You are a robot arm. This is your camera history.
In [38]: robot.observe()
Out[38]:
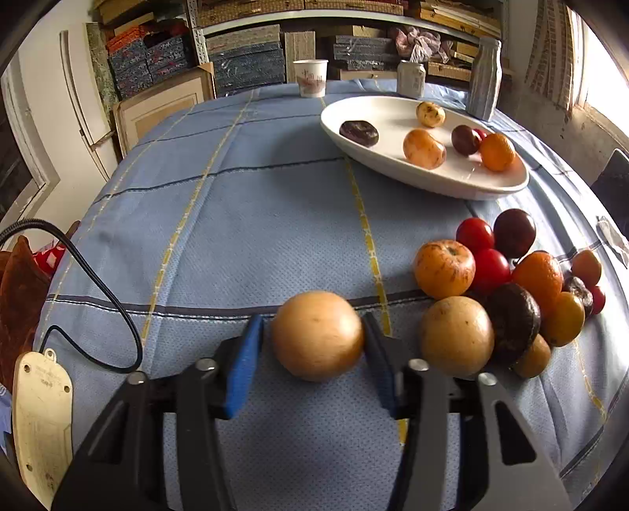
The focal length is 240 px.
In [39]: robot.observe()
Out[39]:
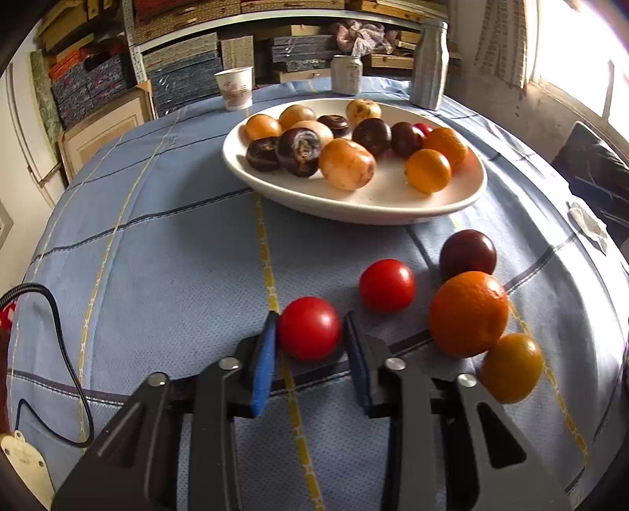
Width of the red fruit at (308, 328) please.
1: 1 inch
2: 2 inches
1
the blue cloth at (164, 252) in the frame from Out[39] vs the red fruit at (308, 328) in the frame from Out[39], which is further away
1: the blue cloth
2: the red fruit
1
